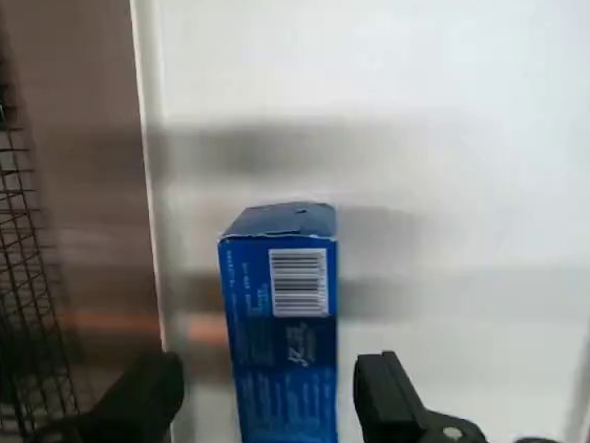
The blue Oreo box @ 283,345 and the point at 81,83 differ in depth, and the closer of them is the blue Oreo box @ 283,345.
